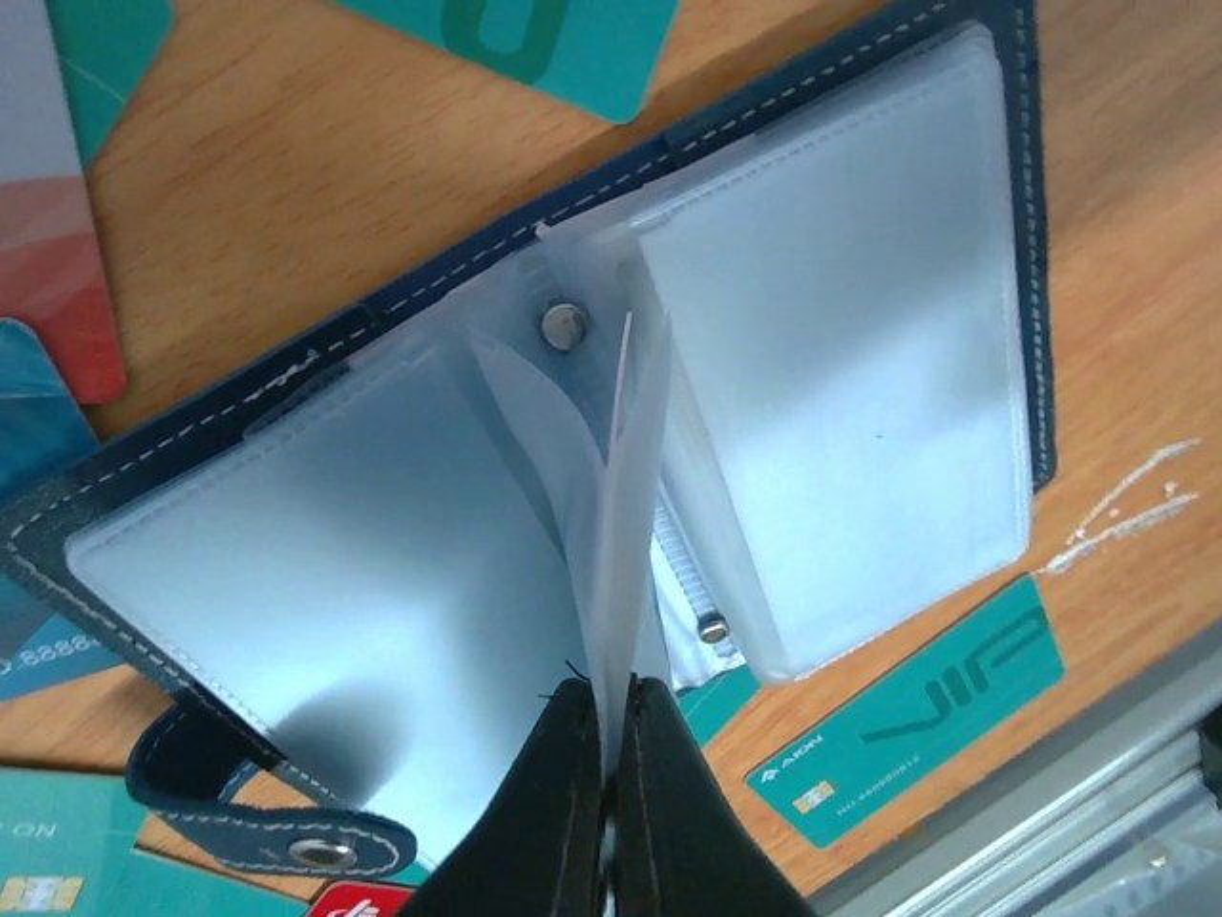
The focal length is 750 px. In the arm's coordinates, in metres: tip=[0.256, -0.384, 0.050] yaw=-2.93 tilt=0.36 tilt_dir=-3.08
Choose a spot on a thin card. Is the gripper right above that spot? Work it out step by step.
Thin card: at (587, 52)
Where the gripper would land: (558, 603)
Error right in the image ≈ 0.009 m
Error up in the image ≈ 0.075 m
Image right, in the arm's axes = (cos(yaw), sin(yaw)) = (cos(-2.93), sin(-2.93)) = (-0.978, -0.210)
Image up, in the arm's axes = (-sin(yaw), cos(yaw)) = (0.210, -0.978)
Move = error right * image right + error up * image up = 0.009 * (-0.978, -0.210) + 0.075 * (0.210, -0.978) = (0.007, -0.075) m
New position = tip + move = (0.256, -0.384) + (0.007, -0.075) = (0.263, -0.459) m
Distance to move = sqrt(0.007^2 + (-0.075)^2) = 0.075 m
Lined up (within 0.02 m)? 0.075 >= 0.02, so no
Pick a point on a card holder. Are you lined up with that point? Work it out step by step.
Card holder: at (434, 514)
Where the gripper would land: (558, 603)
Error right in the image ≈ -0.017 m
Error up in the image ≈ 0.018 m
Image right, in the arm's axes = (cos(yaw), sin(yaw)) = (cos(-2.93), sin(-2.93)) = (-0.978, -0.210)
Image up, in the arm's axes = (-sin(yaw), cos(yaw)) = (0.210, -0.978)
Move = error right * image right + error up * image up = -0.017 * (-0.978, -0.210) + 0.018 * (0.210, -0.978) = (0.020, -0.014) m
New position = tip + move = (0.256, -0.384) + (0.020, -0.014) = (0.276, -0.398) m
Distance to move = sqrt(0.020^2 + (-0.014)^2) = 0.024 m
Lined up (within 0.02 m)? 0.024 >= 0.02, so no
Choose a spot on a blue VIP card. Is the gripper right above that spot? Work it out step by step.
Blue VIP card: at (44, 430)
Where the gripper would land: (558, 603)
Error right in the image ≈ -0.061 m
Error up in the image ≈ 0.034 m
Image right, in the arm's axes = (cos(yaw), sin(yaw)) = (cos(-2.93), sin(-2.93)) = (-0.978, -0.210)
Image up, in the arm's axes = (-sin(yaw), cos(yaw)) = (0.210, -0.978)
Move = error right * image right + error up * image up = -0.061 * (-0.978, -0.210) + 0.034 * (0.210, -0.978) = (0.067, -0.020) m
New position = tip + move = (0.256, -0.384) + (0.067, -0.020) = (0.323, -0.404) m
Distance to move = sqrt(0.067^2 + (-0.020)^2) = 0.070 m
Lined up (within 0.02 m)? 0.070 >= 0.02, so no
